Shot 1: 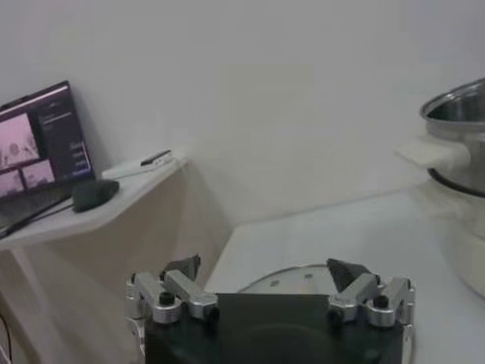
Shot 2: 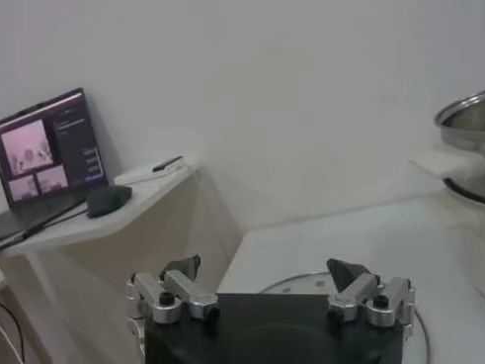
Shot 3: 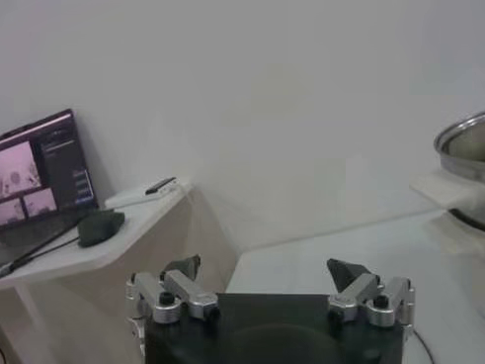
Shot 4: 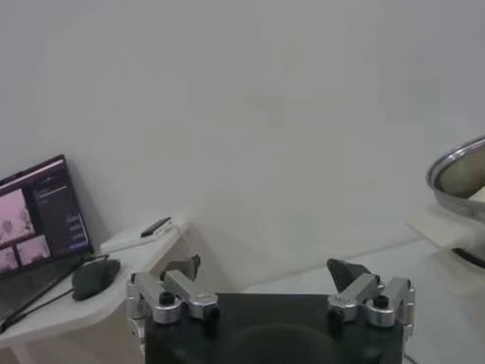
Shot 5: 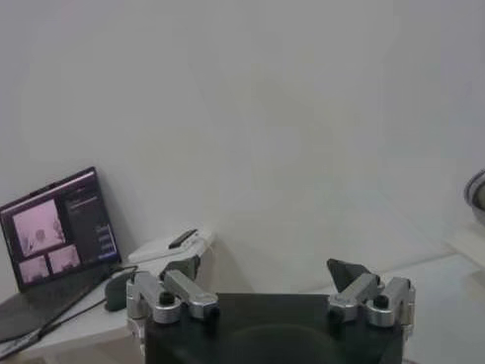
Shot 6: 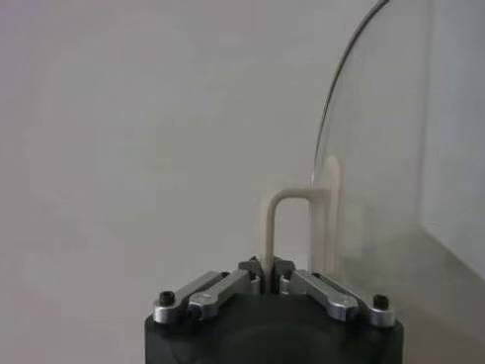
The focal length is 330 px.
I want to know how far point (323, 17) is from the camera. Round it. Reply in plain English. Point (323, 17) sits 21 in from the camera.
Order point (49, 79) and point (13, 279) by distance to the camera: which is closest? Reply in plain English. From the camera's viewpoint, the closer of point (49, 79) and point (13, 279) is point (49, 79).
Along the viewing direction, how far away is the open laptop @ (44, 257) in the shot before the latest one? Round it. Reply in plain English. The open laptop @ (44, 257) in the shot before the latest one has a depth from the camera of 35 in.
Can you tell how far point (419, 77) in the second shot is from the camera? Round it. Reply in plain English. The range from the camera to point (419, 77) in the second shot is 24 in.
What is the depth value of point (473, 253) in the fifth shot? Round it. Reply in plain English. The z-distance from the camera to point (473, 253) in the fifth shot is 12 in.
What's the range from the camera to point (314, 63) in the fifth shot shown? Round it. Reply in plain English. Looking through the camera, point (314, 63) in the fifth shot shown is about 26 in away.
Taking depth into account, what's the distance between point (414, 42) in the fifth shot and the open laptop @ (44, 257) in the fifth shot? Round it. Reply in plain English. The open laptop @ (44, 257) in the fifth shot lies at a distance from point (414, 42) in the fifth shot of about 40 in.
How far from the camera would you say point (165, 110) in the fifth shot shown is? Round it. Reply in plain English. The depth at point (165, 110) in the fifth shot shown is 30 in.
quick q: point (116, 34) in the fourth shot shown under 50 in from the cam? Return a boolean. true
